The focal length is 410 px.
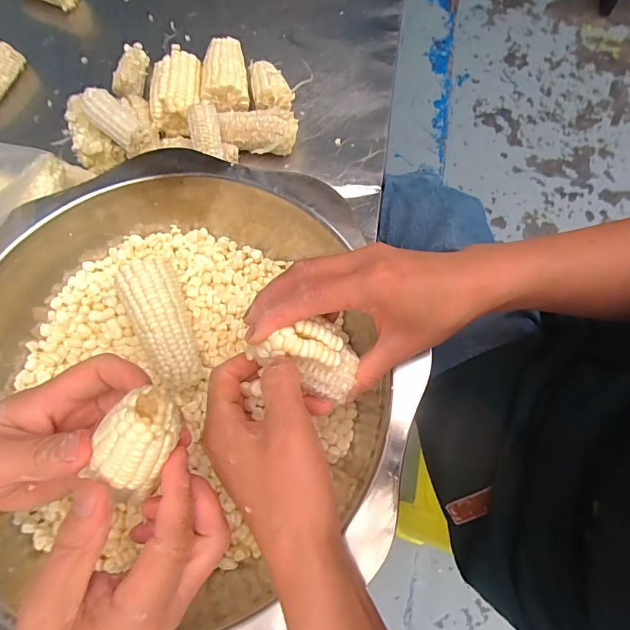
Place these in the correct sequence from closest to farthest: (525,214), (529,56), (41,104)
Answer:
(41,104)
(525,214)
(529,56)

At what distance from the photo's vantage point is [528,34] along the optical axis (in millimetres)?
1348

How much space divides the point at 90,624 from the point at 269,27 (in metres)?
0.63

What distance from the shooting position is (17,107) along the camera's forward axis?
0.52 meters

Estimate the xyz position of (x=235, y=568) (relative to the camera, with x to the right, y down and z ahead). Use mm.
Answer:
(-61, 193, 314)

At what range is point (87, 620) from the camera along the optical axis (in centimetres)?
18.5

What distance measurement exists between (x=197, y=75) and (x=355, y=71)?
0.19 meters

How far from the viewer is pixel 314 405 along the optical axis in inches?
10.94

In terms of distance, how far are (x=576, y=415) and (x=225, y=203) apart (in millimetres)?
357

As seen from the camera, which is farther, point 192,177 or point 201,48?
point 201,48

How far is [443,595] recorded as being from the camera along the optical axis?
35.67 inches

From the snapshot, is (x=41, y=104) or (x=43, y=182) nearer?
(x=43, y=182)

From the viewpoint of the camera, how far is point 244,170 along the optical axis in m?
0.36

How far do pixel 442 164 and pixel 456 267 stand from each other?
105.4cm

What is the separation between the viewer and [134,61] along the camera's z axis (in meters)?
0.51

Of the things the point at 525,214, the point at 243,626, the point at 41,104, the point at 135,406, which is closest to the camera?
the point at 135,406

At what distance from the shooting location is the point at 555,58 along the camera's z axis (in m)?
1.32

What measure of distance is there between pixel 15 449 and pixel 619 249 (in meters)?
0.39

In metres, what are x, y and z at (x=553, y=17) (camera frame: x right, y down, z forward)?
(0.784, -0.980, 1.357)

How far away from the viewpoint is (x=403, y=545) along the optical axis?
3.031 feet

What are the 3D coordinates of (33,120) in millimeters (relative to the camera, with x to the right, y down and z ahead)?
(-353, -244, 518)

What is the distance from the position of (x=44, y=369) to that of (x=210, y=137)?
0.28 meters
